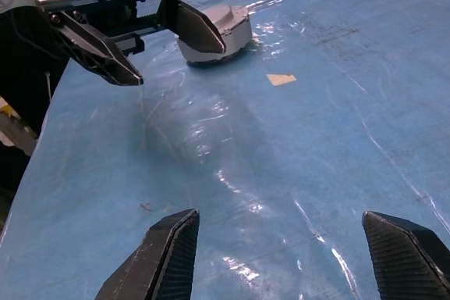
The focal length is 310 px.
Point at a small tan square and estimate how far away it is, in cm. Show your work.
Pixel: (281, 79)
Edge pixels: (269, 80), (295, 80)
Apparent size = 295 − 269 = 26 px
Actual size ≈ 2.8 cm
Distance = focal length × actual size / apparent size = 310 × 2.8 / 26 = 33.4 cm
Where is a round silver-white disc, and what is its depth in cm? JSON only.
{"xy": [239, 33], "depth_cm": 34.8}
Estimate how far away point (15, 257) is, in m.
0.239
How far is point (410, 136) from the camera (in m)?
0.234
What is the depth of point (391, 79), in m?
0.286
